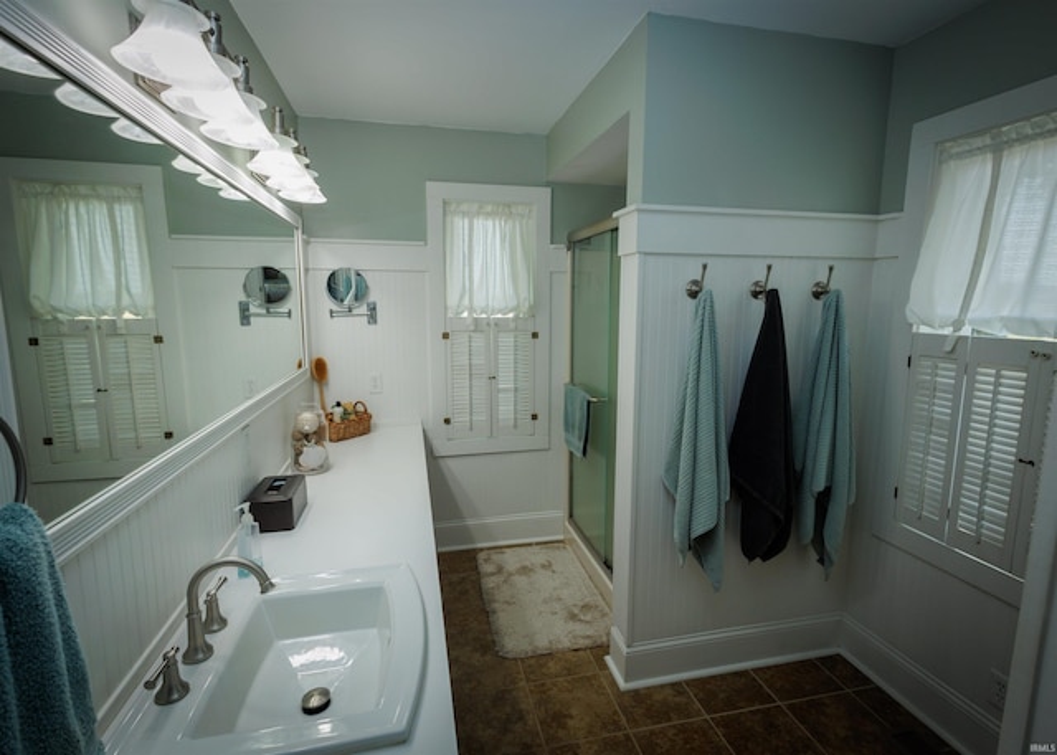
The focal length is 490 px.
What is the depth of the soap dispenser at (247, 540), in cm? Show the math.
Edge pixels: (245, 501), (248, 576)
Physical size ≈ 20.3 cm
Size in the image = √((248 - 245)² + (576 - 501)²) = 75 px
Distance from the camera = focal length × physical size / size in the image = 490 × 20.3 / 75 = 132.6 cm
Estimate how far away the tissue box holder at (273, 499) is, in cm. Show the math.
Edge pixels: (246, 499), (307, 499)
Physical size ≈ 19.7 cm
Size in the image = 307 - 246 = 61 px
Distance from the camera = focal length × physical size / size in the image = 490 × 19.7 / 61 = 158.2 cm
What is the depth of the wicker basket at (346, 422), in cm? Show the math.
Edge pixels: (325, 417), (372, 417)
Physical size ≈ 25.1 cm
Size in the image = 372 - 325 = 47 px
Distance from the camera = focal length × physical size / size in the image = 490 × 25.1 / 47 = 261.7 cm
